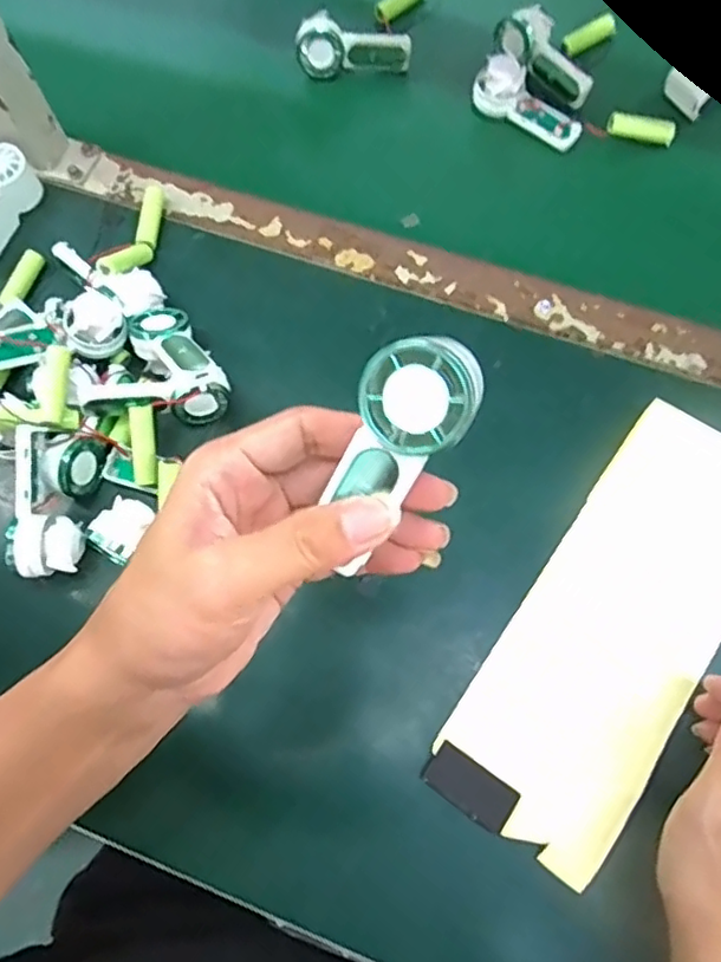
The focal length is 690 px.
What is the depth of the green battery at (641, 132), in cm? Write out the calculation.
Edge pixels: (607, 123), (675, 135)
True span ≈ 5.4 cm
Span in the image = √((675 - 607)² + (135 - 123)²) = 69 px
Depth = focal length · true span / span in the image = 690 · 5.4 / 69 = 54.0 cm
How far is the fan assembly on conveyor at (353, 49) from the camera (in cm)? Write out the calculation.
Edge pixels: (295, 46), (410, 37)
True span ≈ 9.6 cm
Span in the image = √((410 - 295)² + (46 - 37)²) = 115 px
Depth = focal length · true span / span in the image = 690 · 9.6 / 115 = 57.6 cm
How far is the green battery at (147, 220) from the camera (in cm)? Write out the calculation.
Edge pixels: (158, 183), (145, 244)
True span ≈ 4.7 cm
Span in the image = √((158 - 145)² + (244 - 183)²) = 62 px
Depth = focal length · true span / span in the image = 690 · 4.7 / 62 = 52.3 cm
